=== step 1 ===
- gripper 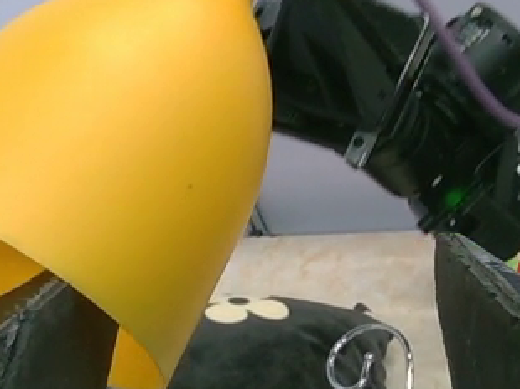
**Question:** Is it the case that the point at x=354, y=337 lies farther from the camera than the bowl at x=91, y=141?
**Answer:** yep

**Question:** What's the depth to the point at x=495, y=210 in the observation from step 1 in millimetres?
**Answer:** 381mm

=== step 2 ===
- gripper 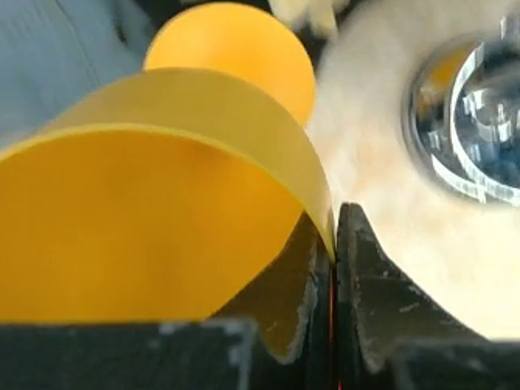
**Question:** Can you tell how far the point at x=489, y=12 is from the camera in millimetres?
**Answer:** 516mm

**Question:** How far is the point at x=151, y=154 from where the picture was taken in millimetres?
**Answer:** 176mm

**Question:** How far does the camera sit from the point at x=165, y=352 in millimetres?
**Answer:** 35mm

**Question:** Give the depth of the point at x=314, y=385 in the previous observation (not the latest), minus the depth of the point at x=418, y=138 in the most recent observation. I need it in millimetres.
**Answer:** 166mm

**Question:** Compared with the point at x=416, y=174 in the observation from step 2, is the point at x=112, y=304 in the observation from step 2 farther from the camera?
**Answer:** nope

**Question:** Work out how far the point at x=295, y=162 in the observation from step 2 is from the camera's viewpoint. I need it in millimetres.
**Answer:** 137mm

